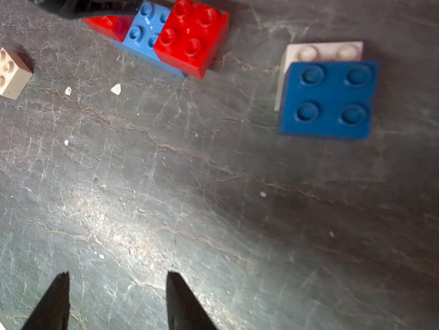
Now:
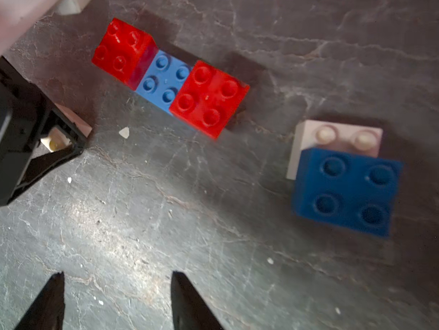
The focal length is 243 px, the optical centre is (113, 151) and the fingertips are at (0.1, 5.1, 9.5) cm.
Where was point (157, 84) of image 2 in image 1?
[143, 32]
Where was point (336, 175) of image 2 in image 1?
[315, 82]
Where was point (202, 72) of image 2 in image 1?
[181, 6]
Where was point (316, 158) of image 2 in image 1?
[295, 71]
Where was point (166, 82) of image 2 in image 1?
[152, 29]
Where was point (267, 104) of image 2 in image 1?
[252, 41]
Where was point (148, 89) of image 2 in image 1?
[134, 37]
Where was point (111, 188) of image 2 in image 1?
[106, 144]
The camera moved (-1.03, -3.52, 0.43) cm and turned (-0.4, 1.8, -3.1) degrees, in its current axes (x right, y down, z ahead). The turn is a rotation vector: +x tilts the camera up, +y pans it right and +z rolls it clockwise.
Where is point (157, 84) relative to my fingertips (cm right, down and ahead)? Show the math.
Match in image 1: (143, 32)
Lens distortion: small
Without the rotation = (143, 32) rotated by (0.4, -1.8, 3.1) degrees = (142, 32)
Shift in y = 32 - 84 = -52 px
Pixels from centre = 32 - 151 = -119 px
Depth = (focal length × move down - pixels from centre × move ahead) / shift = (243 × (-3.52) - (-119) × 0.43) / (-52) = (-855.36 - (-51.17)) / (-52) = -804.19 / (-52) = 15.5 cm
Right of the camera ≈ 2.8 cm
Down from the camera ≈ -4.0 cm
From the fingertips = (right, down, depth) - fingertips = (2.8, -4.0, 15.5) - (0.1, 5.1, 9.5) = (2.7, -9.1, 6.0) cm
Between the fingers? no
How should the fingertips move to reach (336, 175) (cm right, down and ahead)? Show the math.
Match in image 1: (315, 82)
Lens distortion: small, but non-square pixels can throw off triangulation
Depth by eye ≈ 11.1 cm
Right of the camera = (x - centre x) × depth / focal length = (336 - 113) × 11.1 / 243 = 10.2 cm
Down from the camera = (y - centre y) × depth / focal length = (175 - 151) × 11.1 / 243 = 1.1 cm
From the fingertips = (right, down, depth) - fingertips = (10.2, 1.1, 11.1) - (0.1, 5.1, 9.5) = (10.1, -4.0, 1.6) cm
Between the fingers? no
